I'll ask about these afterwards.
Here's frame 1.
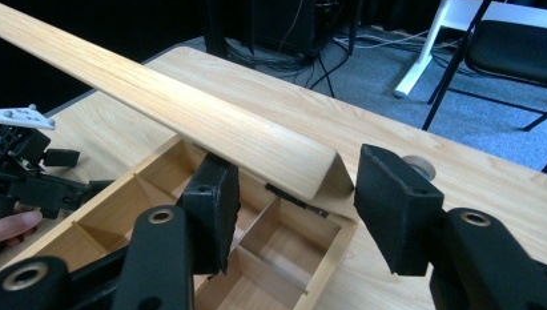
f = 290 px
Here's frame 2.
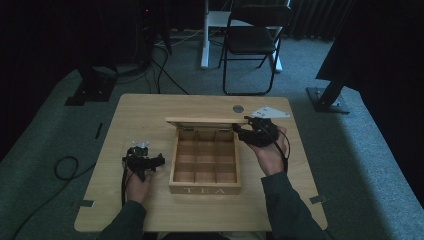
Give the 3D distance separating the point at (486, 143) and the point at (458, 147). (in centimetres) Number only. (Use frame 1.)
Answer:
106
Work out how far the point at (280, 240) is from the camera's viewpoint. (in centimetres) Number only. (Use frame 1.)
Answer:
33
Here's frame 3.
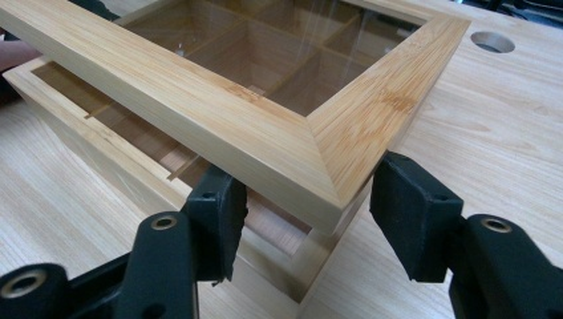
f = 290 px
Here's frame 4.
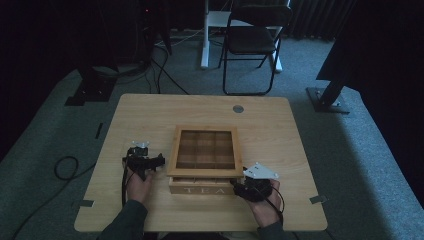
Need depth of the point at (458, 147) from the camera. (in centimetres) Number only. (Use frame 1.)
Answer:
43
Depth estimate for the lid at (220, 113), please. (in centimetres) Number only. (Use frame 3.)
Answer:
9
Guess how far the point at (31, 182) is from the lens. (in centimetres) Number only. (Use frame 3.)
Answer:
22
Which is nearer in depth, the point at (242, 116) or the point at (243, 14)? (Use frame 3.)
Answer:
point at (242, 116)
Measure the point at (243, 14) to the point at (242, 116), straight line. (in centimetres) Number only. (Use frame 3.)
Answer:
18
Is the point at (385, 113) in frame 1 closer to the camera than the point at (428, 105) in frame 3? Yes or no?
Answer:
No.
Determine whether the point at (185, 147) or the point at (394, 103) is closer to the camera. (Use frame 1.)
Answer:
point at (185, 147)
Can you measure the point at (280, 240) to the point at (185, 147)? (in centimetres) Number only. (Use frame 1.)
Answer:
16
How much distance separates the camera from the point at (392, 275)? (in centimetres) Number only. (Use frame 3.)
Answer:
18
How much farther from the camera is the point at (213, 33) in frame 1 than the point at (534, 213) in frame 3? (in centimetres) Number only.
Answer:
127
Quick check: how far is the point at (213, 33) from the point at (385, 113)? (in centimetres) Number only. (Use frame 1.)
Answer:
96
